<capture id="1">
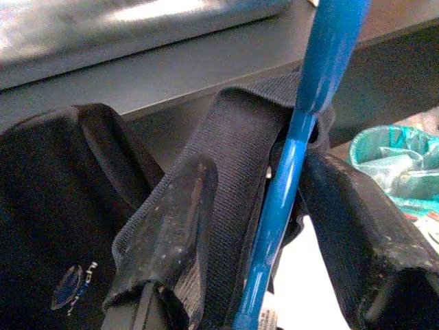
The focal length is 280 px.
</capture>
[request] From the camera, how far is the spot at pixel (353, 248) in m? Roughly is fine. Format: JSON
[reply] {"estimate_m": 0.06}
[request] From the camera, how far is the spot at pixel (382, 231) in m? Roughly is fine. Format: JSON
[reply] {"estimate_m": 0.06}
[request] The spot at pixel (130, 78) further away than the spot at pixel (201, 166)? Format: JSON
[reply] {"estimate": true}
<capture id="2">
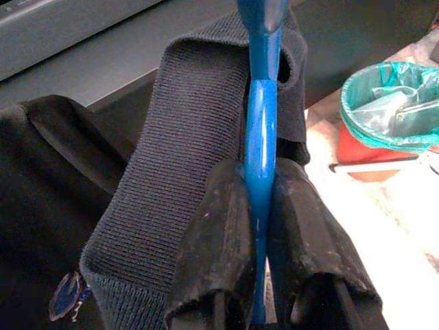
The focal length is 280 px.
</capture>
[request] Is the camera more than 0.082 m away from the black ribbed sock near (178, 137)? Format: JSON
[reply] {"estimate": true}
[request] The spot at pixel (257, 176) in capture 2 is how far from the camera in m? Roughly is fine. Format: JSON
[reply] {"estimate_m": 0.08}
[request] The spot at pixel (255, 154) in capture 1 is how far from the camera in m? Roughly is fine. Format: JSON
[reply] {"estimate_m": 0.12}
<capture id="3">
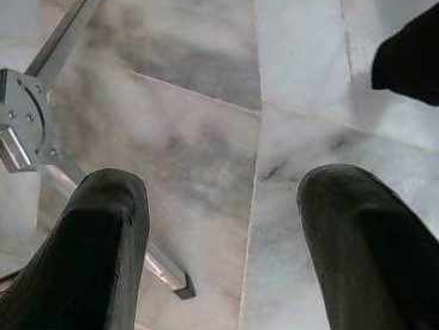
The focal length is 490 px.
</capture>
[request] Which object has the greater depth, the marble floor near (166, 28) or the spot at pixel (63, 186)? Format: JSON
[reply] {"estimate": "marble floor near (166, 28)"}
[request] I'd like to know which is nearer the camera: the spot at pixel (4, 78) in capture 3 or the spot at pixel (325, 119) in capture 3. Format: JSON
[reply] {"estimate": "spot at pixel (4, 78) in capture 3"}
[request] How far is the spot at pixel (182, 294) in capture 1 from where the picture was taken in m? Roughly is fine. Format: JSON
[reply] {"estimate_m": 0.06}
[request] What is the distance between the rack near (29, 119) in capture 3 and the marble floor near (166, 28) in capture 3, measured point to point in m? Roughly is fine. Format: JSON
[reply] {"estimate_m": 0.35}
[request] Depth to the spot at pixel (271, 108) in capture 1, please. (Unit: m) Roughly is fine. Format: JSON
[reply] {"estimate_m": 0.13}
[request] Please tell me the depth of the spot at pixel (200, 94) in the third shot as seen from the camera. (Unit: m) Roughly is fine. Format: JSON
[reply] {"estimate_m": 0.70}
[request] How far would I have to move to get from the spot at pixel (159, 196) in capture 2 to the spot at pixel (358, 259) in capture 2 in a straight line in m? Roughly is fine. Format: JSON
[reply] {"estimate_m": 0.07}
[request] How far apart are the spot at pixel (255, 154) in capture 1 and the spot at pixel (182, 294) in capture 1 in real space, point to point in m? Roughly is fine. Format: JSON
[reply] {"estimate_m": 0.07}
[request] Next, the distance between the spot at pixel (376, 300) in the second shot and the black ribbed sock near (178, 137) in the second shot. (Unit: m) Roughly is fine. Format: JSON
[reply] {"estimate_m": 0.09}
